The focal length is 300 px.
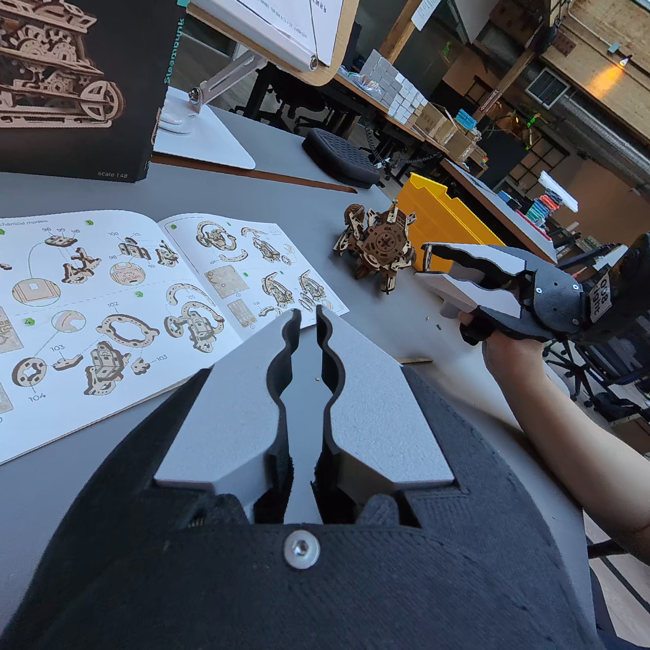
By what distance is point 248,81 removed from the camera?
3498 mm

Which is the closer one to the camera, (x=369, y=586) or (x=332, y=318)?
(x=369, y=586)

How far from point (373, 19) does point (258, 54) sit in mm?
6660

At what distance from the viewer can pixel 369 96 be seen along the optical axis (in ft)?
7.985

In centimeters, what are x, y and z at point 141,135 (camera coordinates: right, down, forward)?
(-14.7, -15.0, 24.1)

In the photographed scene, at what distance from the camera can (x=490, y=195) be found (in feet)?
5.891

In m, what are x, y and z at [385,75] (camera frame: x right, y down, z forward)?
(0.512, -2.194, 2.816)

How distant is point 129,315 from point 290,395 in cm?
11.9

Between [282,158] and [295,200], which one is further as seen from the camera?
[282,158]

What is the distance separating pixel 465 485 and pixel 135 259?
0.749ft

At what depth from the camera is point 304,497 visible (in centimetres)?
18.2

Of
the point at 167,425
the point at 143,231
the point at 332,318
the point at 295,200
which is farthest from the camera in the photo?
the point at 295,200

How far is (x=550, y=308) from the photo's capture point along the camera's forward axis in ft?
0.979

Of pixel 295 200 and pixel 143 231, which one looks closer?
pixel 143 231

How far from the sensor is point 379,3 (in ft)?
16.331

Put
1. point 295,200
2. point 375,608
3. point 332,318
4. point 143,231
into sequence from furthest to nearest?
point 295,200, point 143,231, point 332,318, point 375,608

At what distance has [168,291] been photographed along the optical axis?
0.205m

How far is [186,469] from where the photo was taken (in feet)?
0.209

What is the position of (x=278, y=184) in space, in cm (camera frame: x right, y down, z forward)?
(-7.1, -20.2, 44.7)

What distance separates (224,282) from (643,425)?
14.100ft

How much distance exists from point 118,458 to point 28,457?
0.334ft

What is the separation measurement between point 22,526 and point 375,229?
1.242ft

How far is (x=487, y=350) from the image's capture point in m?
0.381
